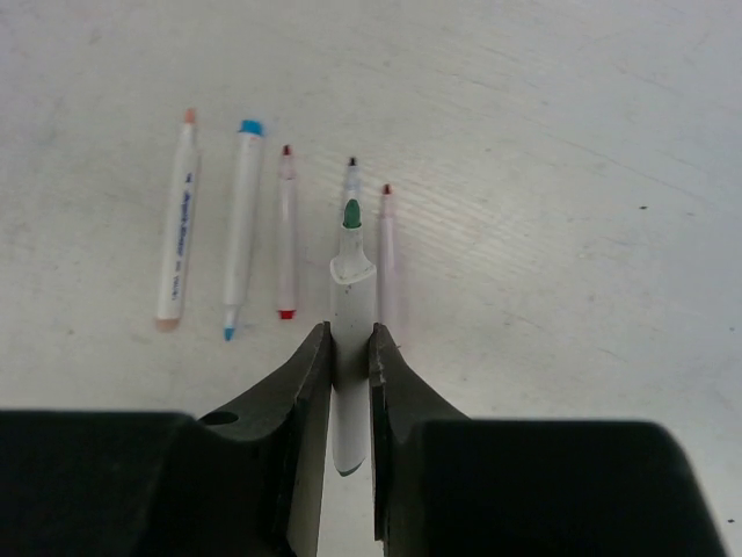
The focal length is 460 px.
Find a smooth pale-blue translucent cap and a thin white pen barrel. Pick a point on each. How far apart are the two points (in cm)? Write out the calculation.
Smooth pale-blue translucent cap: pixel (251, 127), depth ~ 22.3 cm
Thin white pen barrel: pixel (181, 197), depth ~ 22.6 cm
Gap in the image plane ~ 4.9 cm
Depth gap = 22.6 - 22.3 = 0.3 cm
Total distance = sqrt(gap in the image plane**2 + depth gap**2) = sqrt(4.9**2 + 0.3**2) = 4.9 cm
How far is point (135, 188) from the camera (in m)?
0.234
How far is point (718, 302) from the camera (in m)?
0.248
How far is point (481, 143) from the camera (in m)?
0.235
